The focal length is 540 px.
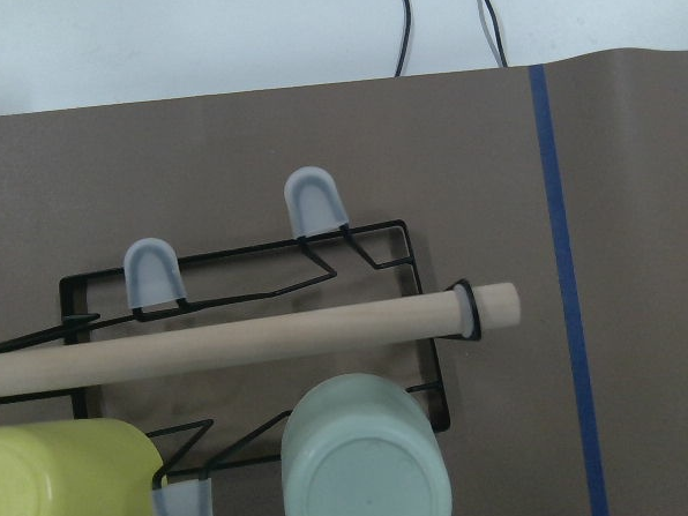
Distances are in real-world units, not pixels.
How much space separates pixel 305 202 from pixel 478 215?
0.620 feet

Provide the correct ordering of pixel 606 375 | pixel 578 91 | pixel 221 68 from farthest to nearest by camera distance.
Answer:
1. pixel 221 68
2. pixel 578 91
3. pixel 606 375

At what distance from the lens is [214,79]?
0.491 metres

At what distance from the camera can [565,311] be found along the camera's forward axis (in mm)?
343

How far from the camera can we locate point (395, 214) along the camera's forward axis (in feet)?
1.173

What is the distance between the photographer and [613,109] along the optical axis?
360mm

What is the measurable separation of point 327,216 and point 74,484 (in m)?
0.134

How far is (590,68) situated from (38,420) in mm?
433

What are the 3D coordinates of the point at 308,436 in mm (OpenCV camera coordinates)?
(-13, 65, 193)

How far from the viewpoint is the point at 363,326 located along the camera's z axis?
169mm

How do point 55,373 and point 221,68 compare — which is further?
point 221,68

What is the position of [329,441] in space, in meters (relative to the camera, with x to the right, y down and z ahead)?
(-0.005, 0.064, 0.184)

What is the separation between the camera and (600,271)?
1.132 ft

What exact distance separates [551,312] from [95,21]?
1.560 feet

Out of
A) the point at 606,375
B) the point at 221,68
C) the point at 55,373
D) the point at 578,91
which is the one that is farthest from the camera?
the point at 221,68

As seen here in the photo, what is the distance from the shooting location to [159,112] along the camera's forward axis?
1.234ft

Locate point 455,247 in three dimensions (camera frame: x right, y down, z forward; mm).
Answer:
(73, -7, 352)

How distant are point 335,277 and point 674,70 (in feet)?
0.873

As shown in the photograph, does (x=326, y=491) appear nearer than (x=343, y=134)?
Yes

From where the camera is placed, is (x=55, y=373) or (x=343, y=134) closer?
(x=55, y=373)

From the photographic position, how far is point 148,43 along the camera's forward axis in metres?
0.498

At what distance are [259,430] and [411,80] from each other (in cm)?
24.9

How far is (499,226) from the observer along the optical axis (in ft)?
1.158
